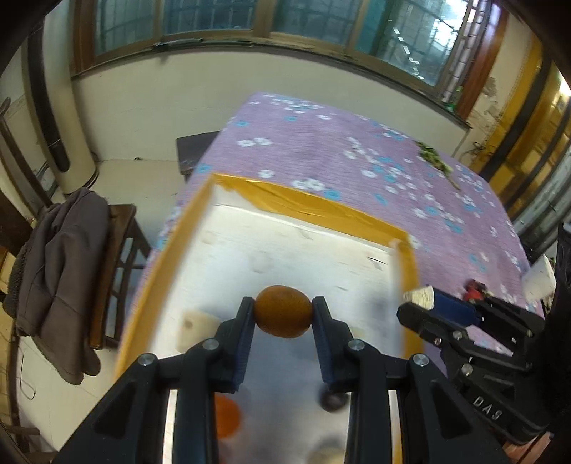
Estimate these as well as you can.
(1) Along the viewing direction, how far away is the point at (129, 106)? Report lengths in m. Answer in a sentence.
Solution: The camera is separated from the point at (129, 106) by 0.943m.
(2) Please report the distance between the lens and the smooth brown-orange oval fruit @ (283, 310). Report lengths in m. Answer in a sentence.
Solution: The depth of the smooth brown-orange oval fruit @ (283, 310) is 0.103m.
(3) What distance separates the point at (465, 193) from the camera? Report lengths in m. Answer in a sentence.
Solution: The camera is separated from the point at (465, 193) by 0.419m.
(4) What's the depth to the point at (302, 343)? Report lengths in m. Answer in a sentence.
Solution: The image puts the point at (302, 343) at a depth of 0.174m.
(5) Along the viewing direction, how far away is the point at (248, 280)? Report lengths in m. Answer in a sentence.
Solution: From the viewpoint of this photo, the point at (248, 280) is 0.195m away.
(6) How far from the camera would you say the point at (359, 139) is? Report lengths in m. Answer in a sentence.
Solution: The z-distance from the camera to the point at (359, 139) is 0.402m.
